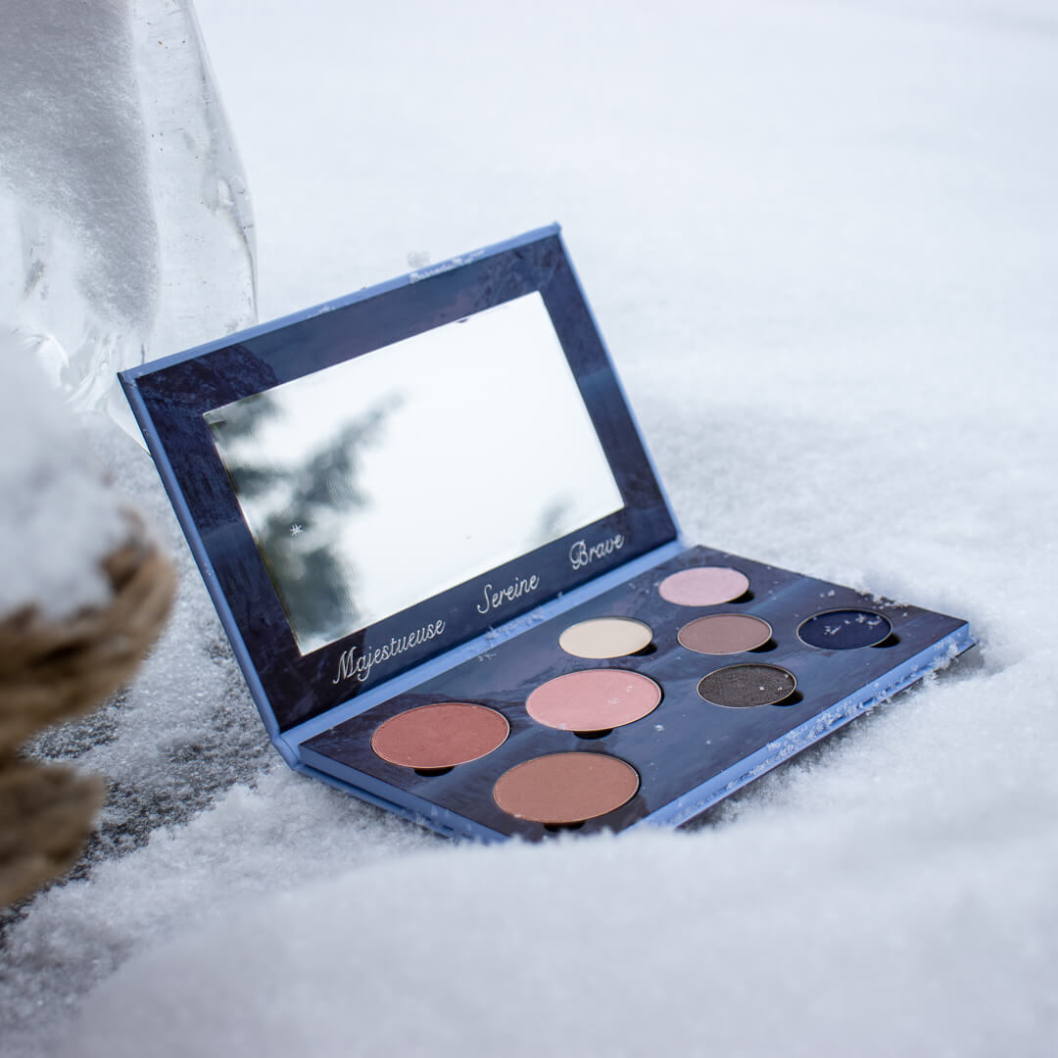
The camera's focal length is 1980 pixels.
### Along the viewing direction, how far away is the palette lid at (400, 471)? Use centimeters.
55.4 centimeters

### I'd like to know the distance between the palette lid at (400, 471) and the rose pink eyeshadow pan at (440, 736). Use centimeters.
8.1 centimeters

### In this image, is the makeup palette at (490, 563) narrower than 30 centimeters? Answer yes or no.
yes

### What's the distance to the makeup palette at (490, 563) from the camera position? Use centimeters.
56.8 centimeters

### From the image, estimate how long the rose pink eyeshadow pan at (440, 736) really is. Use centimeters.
3.6 centimeters

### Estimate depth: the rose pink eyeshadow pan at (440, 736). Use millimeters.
516 millimeters

